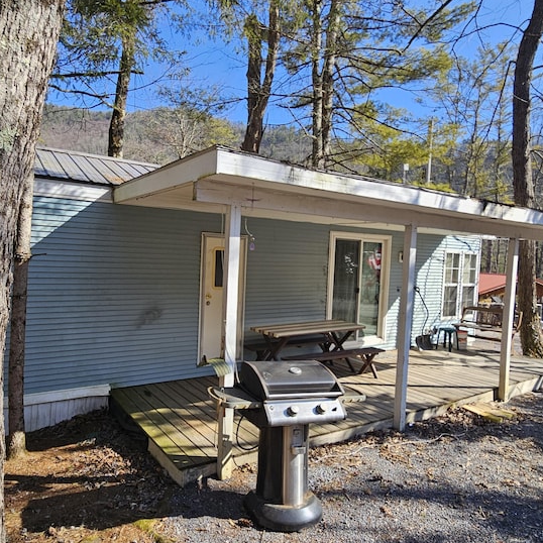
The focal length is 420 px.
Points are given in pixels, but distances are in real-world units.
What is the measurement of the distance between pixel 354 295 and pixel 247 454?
4247mm

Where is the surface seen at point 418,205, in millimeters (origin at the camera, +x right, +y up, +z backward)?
(1334, 598, -3902)

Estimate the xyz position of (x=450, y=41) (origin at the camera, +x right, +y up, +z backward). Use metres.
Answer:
(2.99, 3.83, -7.28)

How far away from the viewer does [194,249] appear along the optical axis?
5.31 metres

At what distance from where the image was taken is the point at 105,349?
4.75 meters

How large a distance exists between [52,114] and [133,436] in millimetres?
5010

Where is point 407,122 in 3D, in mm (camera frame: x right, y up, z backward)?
(2796, 3064, -8906)

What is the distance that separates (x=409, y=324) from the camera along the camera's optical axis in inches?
171

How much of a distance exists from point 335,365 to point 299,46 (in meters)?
5.83

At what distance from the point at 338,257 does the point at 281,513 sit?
4721mm

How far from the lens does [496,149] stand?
660 inches

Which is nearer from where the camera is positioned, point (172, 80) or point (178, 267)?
point (178, 267)

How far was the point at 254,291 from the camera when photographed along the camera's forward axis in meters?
5.84

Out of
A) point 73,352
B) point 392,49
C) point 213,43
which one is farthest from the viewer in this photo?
point 392,49

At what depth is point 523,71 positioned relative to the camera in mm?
7463

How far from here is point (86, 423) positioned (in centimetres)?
450

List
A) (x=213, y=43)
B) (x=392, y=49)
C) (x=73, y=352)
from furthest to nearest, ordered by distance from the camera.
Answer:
(x=392, y=49) → (x=213, y=43) → (x=73, y=352)

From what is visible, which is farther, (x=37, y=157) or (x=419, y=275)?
(x=419, y=275)

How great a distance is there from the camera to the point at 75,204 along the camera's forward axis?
14.7 ft

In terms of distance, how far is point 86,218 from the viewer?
455cm

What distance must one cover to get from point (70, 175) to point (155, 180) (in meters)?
1.60

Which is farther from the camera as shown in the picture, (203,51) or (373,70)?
(373,70)

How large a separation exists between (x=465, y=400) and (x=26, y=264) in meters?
5.00
